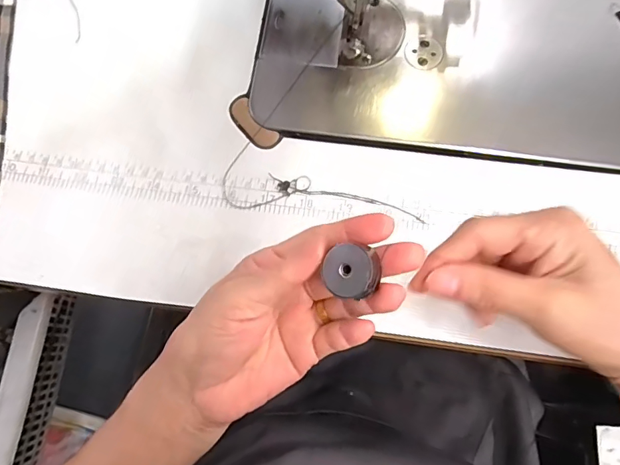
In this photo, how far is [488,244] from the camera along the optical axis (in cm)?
21.4

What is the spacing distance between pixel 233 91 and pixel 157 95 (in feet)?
0.177

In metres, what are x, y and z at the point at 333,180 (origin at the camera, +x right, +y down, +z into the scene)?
(0.016, -0.034, 0.300)

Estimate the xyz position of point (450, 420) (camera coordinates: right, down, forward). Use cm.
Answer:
(12.7, 16.9, 41.3)

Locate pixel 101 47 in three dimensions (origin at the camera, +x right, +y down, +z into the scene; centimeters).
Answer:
(-15.1, -13.4, 33.0)

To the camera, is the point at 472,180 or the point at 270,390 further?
the point at 472,180

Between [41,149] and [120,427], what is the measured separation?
19.3 cm

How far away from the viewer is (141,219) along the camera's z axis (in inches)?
11.74

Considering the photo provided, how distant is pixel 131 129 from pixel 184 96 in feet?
0.139

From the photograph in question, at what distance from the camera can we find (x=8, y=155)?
30.9cm

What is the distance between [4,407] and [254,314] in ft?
0.947

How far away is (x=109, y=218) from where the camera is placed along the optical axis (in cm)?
29.9

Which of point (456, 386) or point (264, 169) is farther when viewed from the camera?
point (456, 386)

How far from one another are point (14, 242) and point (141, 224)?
82 millimetres

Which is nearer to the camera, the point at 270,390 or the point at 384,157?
the point at 270,390

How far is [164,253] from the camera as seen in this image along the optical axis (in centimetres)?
29.2

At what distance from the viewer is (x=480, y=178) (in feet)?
0.999

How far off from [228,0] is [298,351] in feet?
0.854

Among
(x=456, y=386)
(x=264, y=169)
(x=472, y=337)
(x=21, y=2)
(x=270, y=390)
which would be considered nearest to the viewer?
(x=270, y=390)

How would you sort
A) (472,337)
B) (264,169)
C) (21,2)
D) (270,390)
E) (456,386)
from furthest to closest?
1. (456,386)
2. (21,2)
3. (264,169)
4. (472,337)
5. (270,390)

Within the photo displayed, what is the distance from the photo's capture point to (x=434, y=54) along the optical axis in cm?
32.1

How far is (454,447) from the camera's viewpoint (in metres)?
0.403

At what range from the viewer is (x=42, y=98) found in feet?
1.044
